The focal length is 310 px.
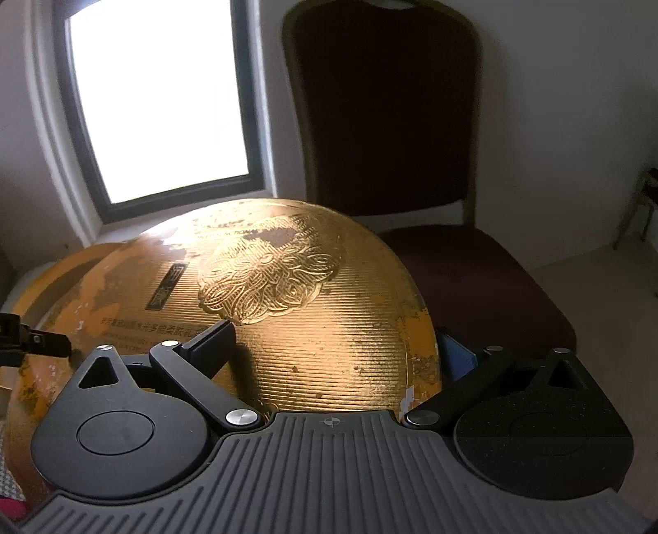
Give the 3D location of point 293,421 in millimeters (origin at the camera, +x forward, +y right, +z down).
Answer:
(58, -9, 32)

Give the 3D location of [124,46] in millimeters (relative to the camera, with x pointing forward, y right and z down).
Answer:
(401, -449, -467)

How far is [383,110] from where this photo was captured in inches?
17.67

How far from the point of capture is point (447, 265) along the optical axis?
51.2cm

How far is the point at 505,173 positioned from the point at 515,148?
7.7 cm

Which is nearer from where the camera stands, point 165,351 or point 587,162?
point 165,351

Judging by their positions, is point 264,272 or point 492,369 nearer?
point 492,369

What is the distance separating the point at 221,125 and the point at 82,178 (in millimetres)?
387

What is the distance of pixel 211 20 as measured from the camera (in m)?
0.422

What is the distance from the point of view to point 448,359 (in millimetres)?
107

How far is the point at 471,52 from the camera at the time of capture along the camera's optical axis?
1.342 ft

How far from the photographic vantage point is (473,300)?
447 millimetres

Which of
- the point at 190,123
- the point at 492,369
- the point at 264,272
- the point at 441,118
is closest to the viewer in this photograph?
the point at 492,369

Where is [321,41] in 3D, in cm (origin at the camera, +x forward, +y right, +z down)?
(37.1, -2.3, -33.9)

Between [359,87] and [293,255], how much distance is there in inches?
15.03

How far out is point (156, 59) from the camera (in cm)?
44.9

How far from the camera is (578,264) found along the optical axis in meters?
1.088

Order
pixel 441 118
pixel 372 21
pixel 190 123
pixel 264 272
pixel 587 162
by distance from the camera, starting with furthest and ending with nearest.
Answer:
pixel 587 162
pixel 190 123
pixel 441 118
pixel 372 21
pixel 264 272

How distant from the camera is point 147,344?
0.133 metres

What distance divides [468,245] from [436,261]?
9.0 centimetres

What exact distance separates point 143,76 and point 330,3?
42.6 centimetres

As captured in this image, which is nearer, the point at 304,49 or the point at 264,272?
the point at 264,272

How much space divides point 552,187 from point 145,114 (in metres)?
1.141
